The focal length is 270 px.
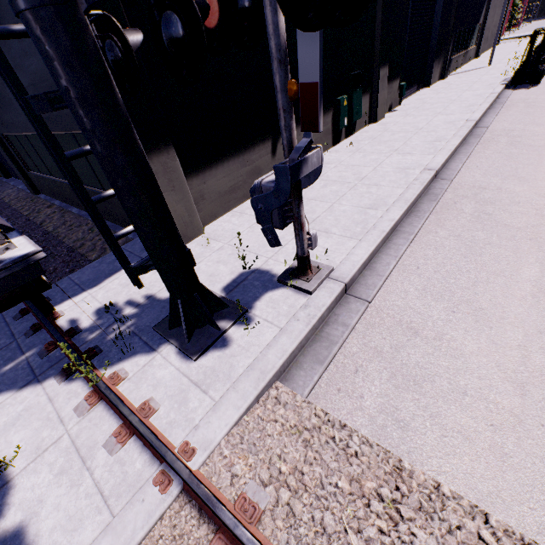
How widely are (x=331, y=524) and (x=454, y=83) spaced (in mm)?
22067

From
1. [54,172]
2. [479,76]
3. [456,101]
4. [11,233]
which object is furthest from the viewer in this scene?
[479,76]

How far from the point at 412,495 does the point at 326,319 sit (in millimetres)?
2138

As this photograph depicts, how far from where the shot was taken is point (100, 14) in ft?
8.19

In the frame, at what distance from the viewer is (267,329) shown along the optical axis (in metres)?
3.84

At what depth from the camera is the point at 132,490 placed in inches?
102

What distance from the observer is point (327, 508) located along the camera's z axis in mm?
2297

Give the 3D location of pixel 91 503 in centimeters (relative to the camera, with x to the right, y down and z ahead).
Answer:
(-170, 217, 255)

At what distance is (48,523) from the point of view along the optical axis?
98.0 inches

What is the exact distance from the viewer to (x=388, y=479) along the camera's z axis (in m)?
2.45

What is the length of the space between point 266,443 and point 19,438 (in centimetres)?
295

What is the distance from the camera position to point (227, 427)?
2869 mm

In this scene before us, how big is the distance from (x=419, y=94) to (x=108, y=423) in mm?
20178

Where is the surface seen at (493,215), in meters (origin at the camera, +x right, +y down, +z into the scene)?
(4.50, -1.15, 5.55)

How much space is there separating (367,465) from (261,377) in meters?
1.35

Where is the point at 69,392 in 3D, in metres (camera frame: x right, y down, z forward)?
(-2.67, 1.57, 3.58)

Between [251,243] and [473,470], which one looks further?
[251,243]

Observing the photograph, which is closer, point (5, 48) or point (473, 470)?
point (473, 470)

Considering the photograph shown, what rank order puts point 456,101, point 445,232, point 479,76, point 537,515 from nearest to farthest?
1. point 537,515
2. point 445,232
3. point 456,101
4. point 479,76

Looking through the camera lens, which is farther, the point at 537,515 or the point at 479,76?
the point at 479,76

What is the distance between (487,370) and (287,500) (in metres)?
2.63

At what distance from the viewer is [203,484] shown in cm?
238

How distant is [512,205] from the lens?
18.8 ft
